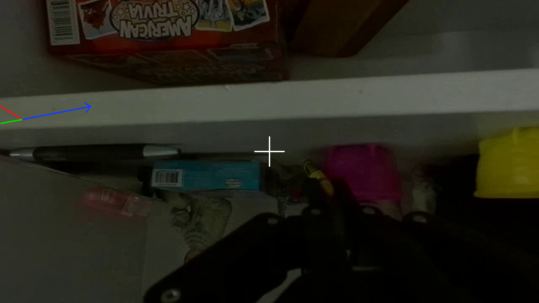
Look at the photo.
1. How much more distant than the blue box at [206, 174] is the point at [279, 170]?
1.8in
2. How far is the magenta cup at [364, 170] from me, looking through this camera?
7.8in
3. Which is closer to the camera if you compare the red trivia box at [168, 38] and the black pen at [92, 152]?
the black pen
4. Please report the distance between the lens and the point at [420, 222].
4.6in
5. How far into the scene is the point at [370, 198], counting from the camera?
7.6in
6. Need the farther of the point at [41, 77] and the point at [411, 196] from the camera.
the point at [41, 77]
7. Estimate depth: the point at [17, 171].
12.9in
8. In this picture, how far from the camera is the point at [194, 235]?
14.5in
